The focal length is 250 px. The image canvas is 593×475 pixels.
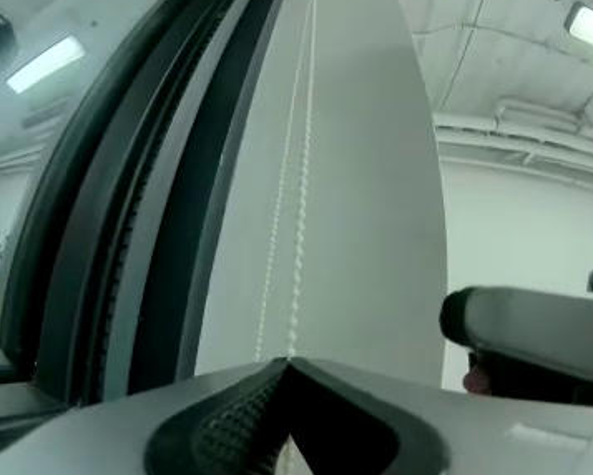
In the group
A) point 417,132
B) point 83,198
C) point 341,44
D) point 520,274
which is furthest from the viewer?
point 520,274

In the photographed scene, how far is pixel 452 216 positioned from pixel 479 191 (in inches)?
14.97

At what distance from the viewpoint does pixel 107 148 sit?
21.2 centimetres

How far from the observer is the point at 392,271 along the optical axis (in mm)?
216

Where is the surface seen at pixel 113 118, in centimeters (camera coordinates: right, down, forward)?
(-20.1, -13.3, 22.4)

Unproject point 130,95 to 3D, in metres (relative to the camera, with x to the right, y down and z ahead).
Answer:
(-0.189, -0.164, 0.233)

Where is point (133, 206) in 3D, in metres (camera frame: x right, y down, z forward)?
(-0.141, -0.027, 0.193)

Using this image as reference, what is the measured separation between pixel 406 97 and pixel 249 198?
0.23 meters

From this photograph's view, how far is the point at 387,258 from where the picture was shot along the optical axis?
0.22 m

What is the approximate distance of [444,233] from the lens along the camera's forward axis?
0.22 metres

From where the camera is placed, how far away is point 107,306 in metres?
0.17

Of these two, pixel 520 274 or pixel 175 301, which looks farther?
pixel 520 274

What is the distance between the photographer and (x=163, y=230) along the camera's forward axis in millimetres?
227

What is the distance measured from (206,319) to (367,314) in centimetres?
15.3

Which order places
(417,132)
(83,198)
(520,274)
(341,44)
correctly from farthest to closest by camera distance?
(520,274) → (341,44) → (417,132) → (83,198)

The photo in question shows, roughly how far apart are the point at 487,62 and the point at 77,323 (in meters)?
2.33

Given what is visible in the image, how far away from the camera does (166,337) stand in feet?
0.65

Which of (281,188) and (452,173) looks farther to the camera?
(452,173)

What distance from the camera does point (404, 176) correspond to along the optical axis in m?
0.24

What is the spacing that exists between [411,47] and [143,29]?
1.368 feet

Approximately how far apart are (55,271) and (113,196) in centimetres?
9.4

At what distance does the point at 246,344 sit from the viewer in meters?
0.22

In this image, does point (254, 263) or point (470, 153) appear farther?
point (470, 153)
